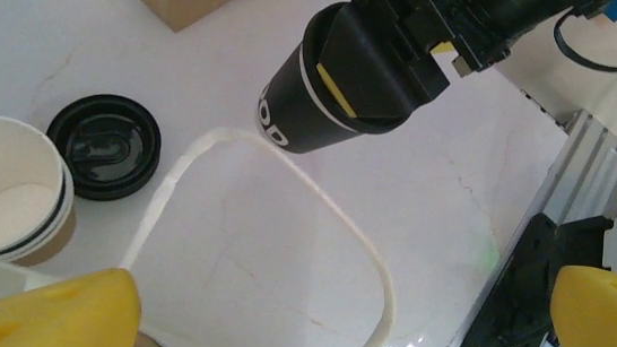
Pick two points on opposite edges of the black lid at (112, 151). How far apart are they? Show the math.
Real span ~ 9.3 cm
Edge pixels: (87, 97), (132, 192)
Span in pixels = sqrt((132 - 87)**2 + (192 - 97)**2) = 105 px
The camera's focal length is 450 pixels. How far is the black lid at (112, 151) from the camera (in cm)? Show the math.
Depth = focal length * real span / span in pixels = 450 * 9.3 / 105 = 39.9 cm
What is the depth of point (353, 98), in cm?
23.2
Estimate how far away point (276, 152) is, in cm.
47.7
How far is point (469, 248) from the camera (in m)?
0.502
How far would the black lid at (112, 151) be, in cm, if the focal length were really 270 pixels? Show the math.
Depth = focal length * real span / span in pixels = 270 * 9.3 / 105 = 23.9 cm
